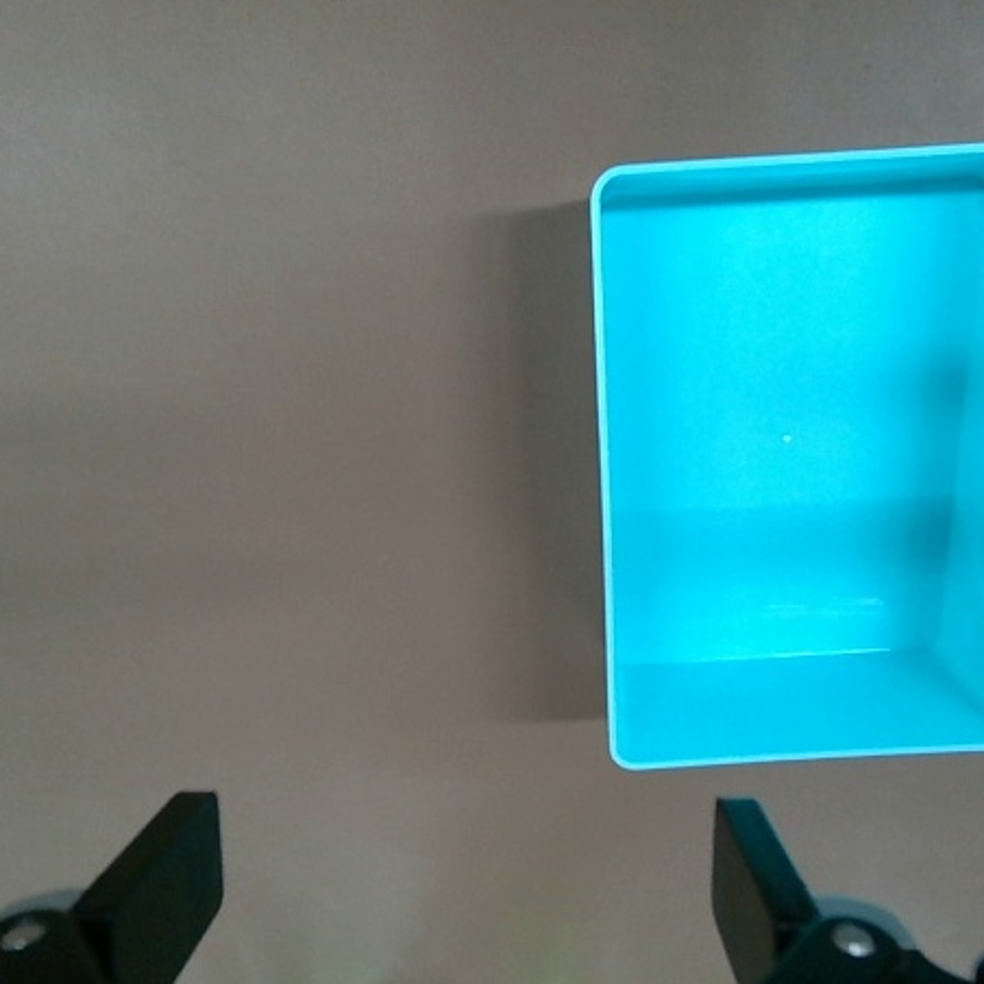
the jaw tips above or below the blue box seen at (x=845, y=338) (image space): below
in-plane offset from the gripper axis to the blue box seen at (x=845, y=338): right 19.8 centimeters and up 12.1 centimeters
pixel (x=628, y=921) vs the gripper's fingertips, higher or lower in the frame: lower
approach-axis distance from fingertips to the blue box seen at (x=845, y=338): 34.0 centimeters
